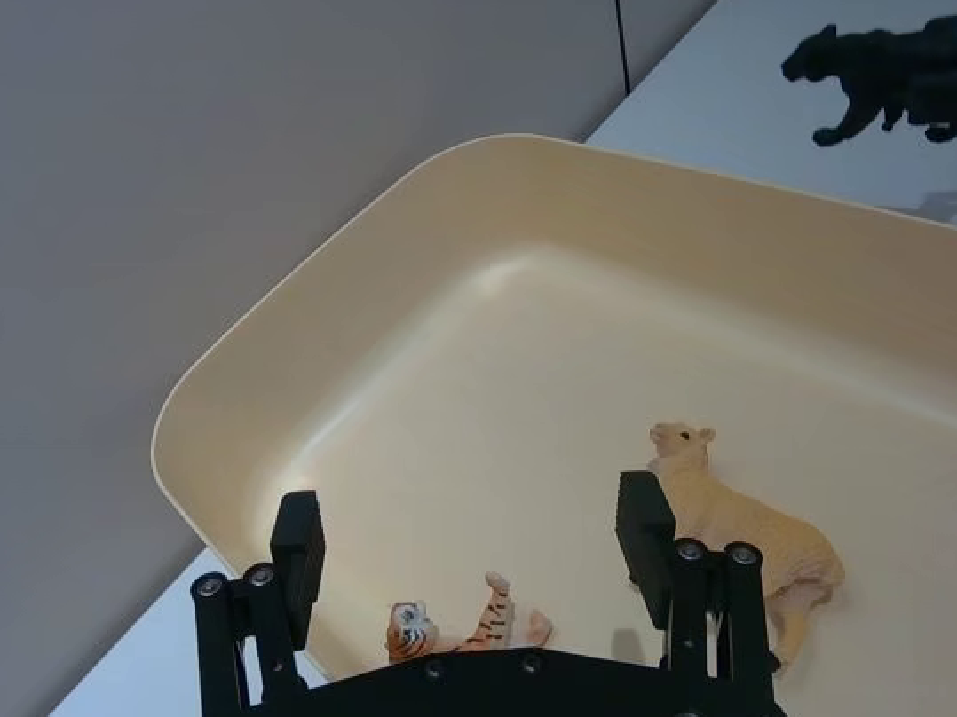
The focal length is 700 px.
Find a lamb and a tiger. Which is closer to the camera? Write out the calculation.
Lamb: pixel (751, 527), depth ≈ 24.6 cm
Tiger: pixel (492, 625), depth ≈ 27.6 cm
Depths: 24.6 < 27.6
Closer to the camera: lamb
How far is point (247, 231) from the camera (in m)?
0.312
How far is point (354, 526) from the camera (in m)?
0.327
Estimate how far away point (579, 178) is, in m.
0.348
